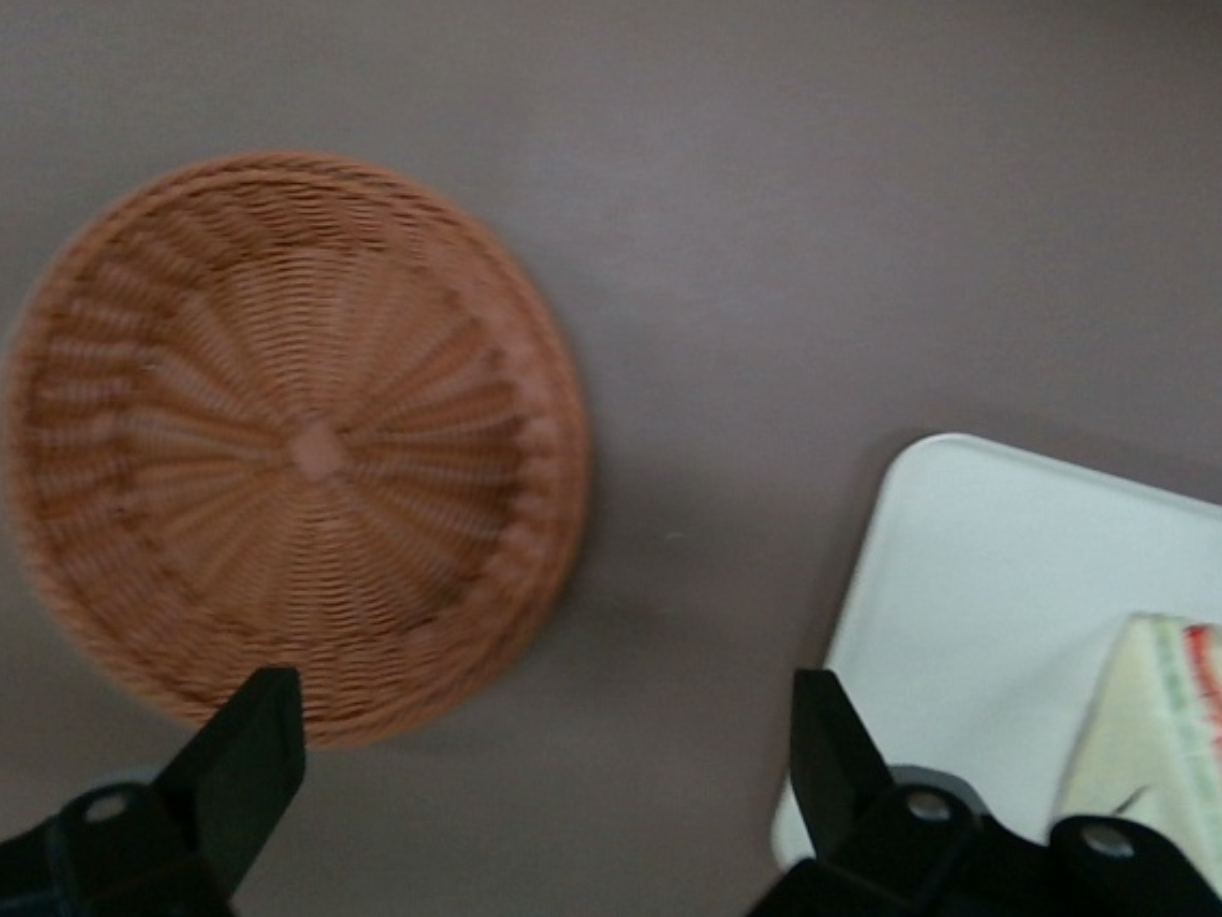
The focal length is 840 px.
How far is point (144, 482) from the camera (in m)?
0.45
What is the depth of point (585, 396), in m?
0.45
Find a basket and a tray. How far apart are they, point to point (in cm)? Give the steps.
Basket: pixel (286, 447), depth ≈ 44.8 cm
Tray: pixel (976, 595), depth ≈ 45.2 cm
Gap in the image plane ≈ 38.2 cm
Depth gap = 45.2 - 44.8 = 0.4 cm
Distance = √(gap in the image plane² + depth gap²) = √(38.2² + 0.4²) = 38.2 cm
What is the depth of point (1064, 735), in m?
0.46
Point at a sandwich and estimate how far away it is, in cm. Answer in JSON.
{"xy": [1169, 744], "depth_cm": 42.0}
